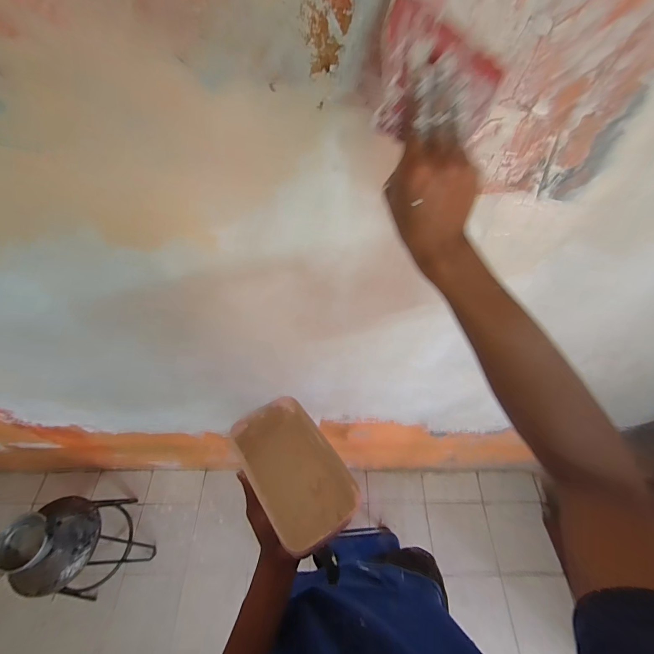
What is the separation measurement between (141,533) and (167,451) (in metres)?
0.39

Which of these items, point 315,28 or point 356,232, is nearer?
point 315,28

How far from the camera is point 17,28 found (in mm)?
285

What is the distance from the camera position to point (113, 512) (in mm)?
1515

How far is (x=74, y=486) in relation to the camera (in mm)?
1736

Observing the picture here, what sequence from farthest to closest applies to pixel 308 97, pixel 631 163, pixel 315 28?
pixel 631 163, pixel 308 97, pixel 315 28

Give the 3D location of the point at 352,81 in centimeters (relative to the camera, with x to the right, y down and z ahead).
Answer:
(2.5, -23.8, 31.5)

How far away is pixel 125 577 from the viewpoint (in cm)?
151.6

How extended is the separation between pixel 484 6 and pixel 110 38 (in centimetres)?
32.9

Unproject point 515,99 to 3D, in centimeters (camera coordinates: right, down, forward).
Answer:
(19.0, -22.9, 32.7)

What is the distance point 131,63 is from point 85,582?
1.99m

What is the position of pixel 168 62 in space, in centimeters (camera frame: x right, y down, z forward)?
(-15.2, -25.3, 31.0)

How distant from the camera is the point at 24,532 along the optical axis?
4.002ft

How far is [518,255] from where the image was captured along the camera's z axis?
0.49 metres

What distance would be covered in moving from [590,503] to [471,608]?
62.38 inches

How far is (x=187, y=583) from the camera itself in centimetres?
156.1

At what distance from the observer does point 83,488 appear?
5.816 ft

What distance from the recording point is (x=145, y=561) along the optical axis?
61.57 inches

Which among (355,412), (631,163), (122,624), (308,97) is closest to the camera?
(308,97)

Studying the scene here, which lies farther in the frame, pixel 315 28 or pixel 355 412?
pixel 355 412

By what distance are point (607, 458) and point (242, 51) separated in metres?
0.49

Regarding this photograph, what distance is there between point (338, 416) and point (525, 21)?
103.1 centimetres

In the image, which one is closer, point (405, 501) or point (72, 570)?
point (72, 570)
